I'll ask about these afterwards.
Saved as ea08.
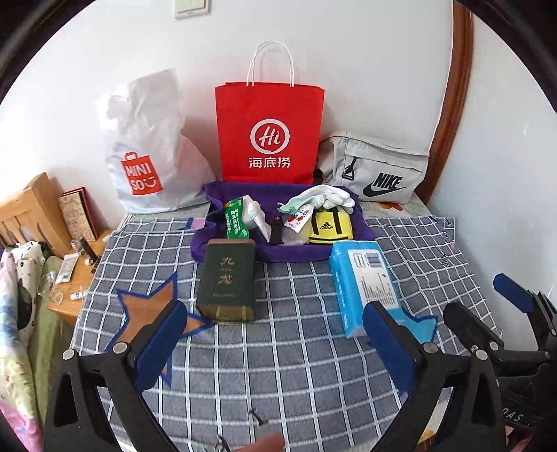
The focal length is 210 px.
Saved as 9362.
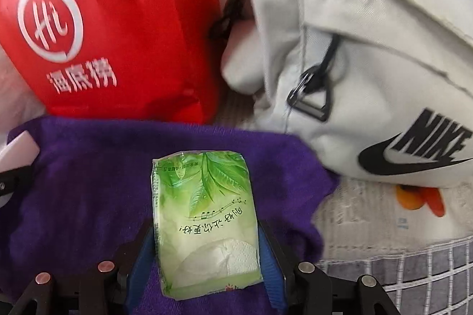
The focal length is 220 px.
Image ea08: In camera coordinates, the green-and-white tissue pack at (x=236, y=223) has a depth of 16.4 inches.
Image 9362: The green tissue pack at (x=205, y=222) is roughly 2.1 inches across.
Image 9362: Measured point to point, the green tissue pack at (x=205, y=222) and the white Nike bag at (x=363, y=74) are 5.2 inches apart.
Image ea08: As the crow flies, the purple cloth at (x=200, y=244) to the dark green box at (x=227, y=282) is 4.3 inches.
